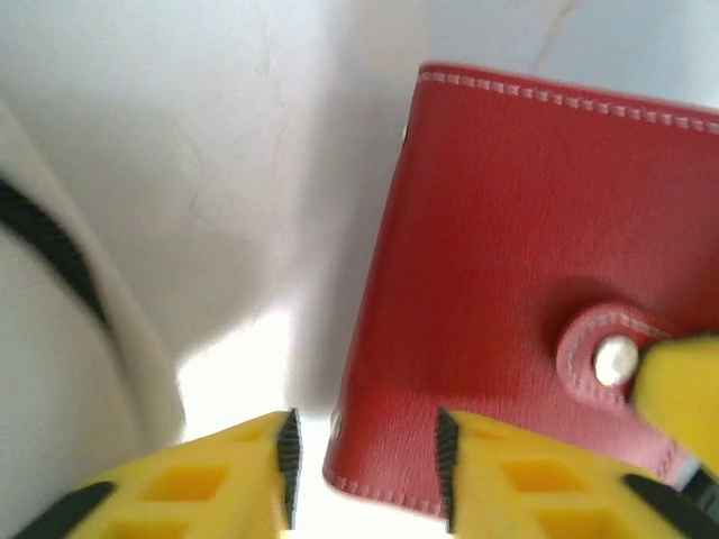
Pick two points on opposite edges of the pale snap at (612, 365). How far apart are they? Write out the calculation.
True span ≈ 1.1 cm
Endpoints: (603, 384), (627, 337)
Span in pixels = √((627 - 603)² + (384 - 337)²) = 53 px
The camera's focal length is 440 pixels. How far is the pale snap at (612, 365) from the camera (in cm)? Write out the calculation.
Distance = focal length · true span / span in pixels = 440 · 1.1 / 53 = 9.1 cm
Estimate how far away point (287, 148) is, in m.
0.107
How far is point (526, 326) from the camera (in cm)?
9.4
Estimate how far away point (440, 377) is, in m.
0.100
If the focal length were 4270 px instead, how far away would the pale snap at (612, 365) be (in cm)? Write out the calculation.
Distance = focal length · true span / span in pixels = 4270 · 1.1 / 53 = 88.6 cm
